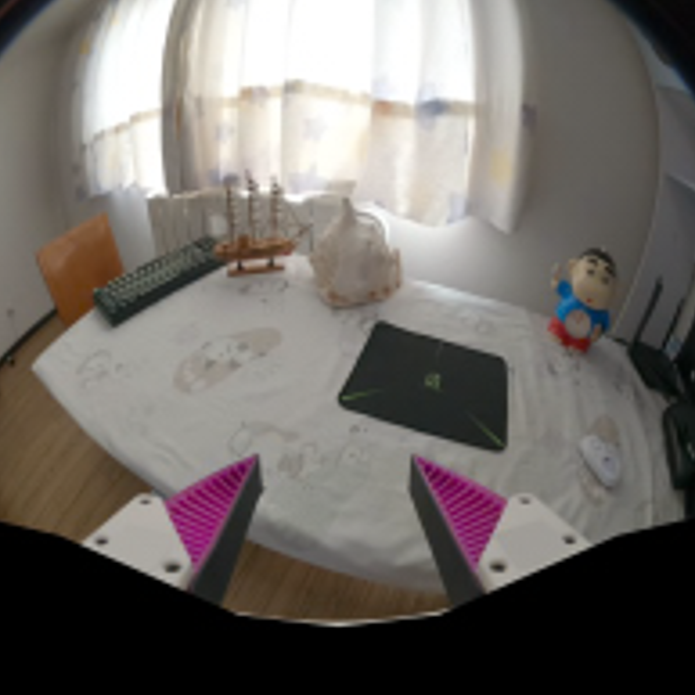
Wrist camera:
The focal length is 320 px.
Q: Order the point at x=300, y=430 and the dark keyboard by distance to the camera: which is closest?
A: The point at x=300, y=430.
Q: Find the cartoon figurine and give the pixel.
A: x=585, y=304
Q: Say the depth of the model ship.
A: 641 mm.
